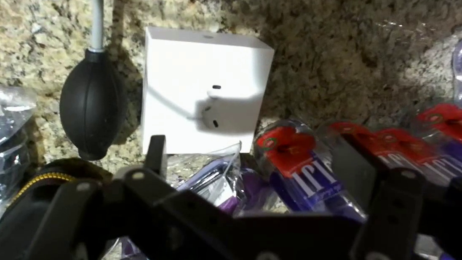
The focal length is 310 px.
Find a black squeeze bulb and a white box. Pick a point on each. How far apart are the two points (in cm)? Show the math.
Black squeeze bulb: pixel (91, 103), depth ≈ 23.8 cm
White box: pixel (201, 86), depth ≈ 24.9 cm
Offset across the image ≈ 8.6 cm
Depth offset = 24.9 - 23.8 = 1.1 cm
Straight-line distance = sqrt(offset across the image^2 + depth offset^2) = sqrt(8.6^2 + 1.1^2) = 8.7 cm
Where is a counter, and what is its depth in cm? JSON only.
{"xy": [323, 18], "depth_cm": 29.8}
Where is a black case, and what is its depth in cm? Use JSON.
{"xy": [12, 238], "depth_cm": 26.4}
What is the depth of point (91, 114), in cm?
24.1
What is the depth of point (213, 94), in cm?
25.5
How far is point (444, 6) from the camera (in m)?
0.322
